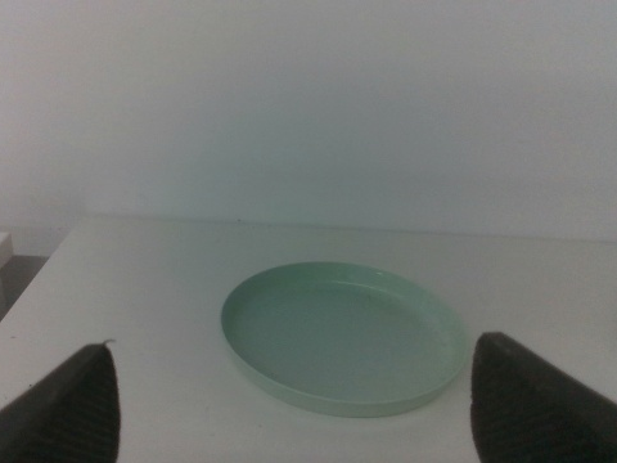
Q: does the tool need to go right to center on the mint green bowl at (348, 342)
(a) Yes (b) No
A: (a) Yes
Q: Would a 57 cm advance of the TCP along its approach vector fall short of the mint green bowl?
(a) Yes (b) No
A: (b) No
